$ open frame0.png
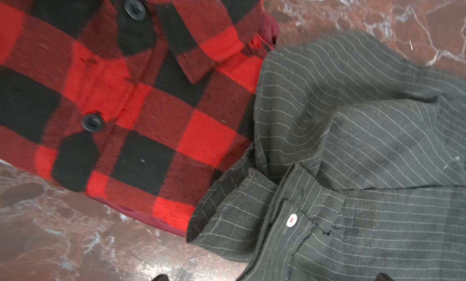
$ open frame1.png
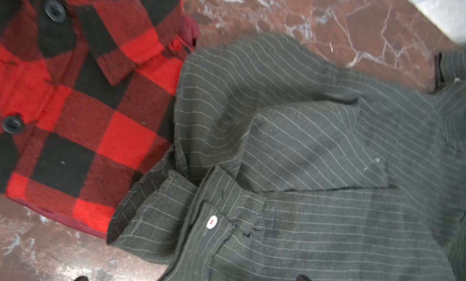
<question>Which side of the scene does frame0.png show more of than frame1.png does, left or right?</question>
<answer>left</answer>
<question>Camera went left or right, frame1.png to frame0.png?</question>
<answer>left</answer>
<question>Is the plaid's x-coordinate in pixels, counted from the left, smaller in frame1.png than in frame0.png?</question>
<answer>yes</answer>
